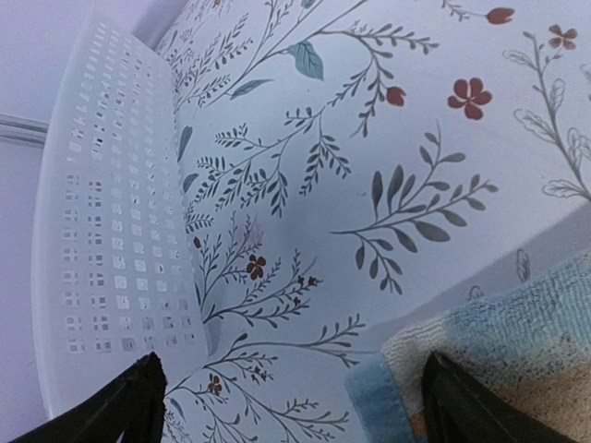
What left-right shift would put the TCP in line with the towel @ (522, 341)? 2.8 inches right
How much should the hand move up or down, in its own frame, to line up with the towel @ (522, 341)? 0.8 inches up
